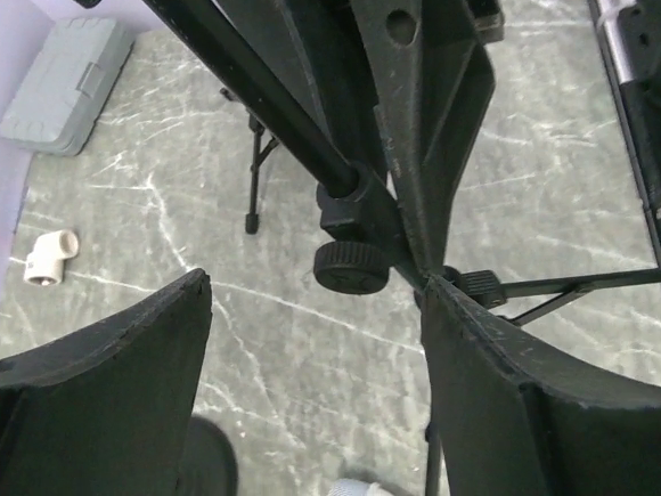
The left/right displacement of the black knob near (350, 261) relative to the tool tip is 1 centimeter right.
